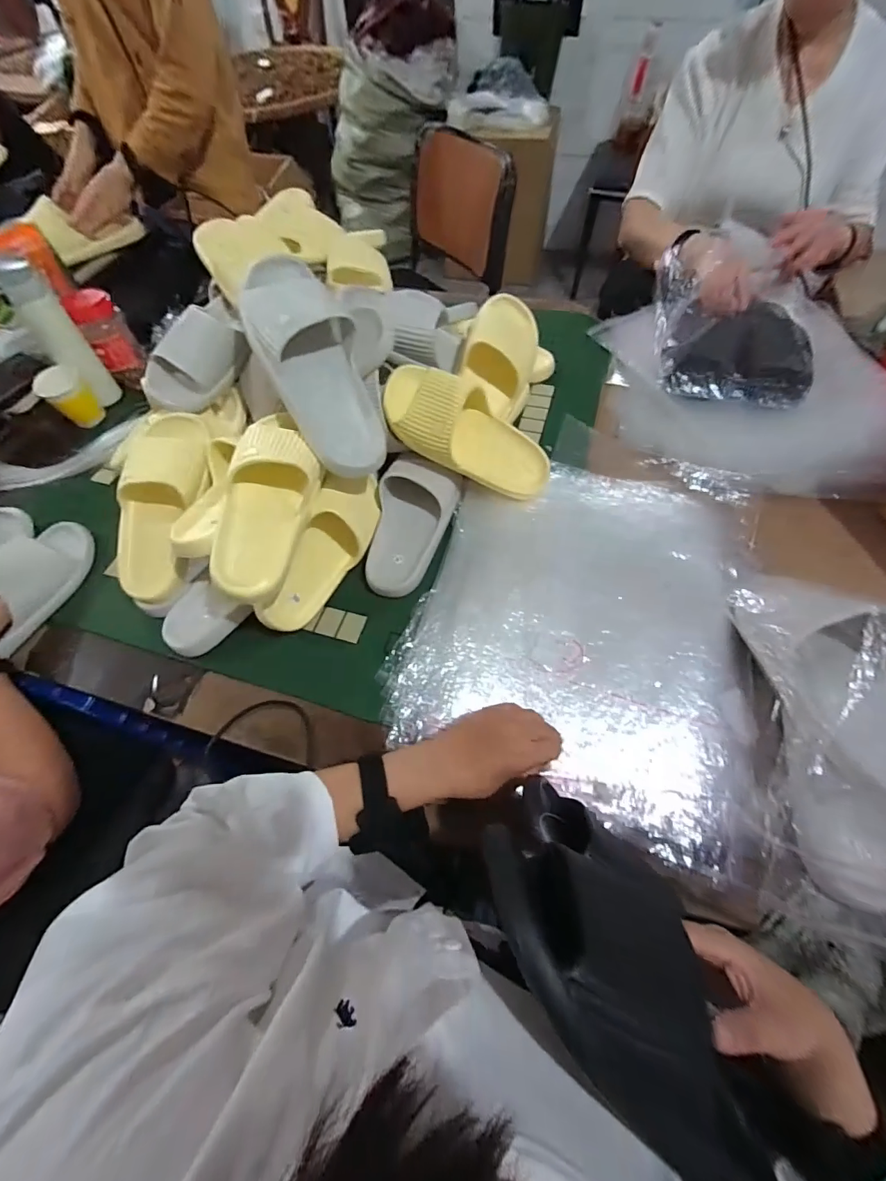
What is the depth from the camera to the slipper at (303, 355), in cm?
56.3
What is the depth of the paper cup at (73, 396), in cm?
82.1
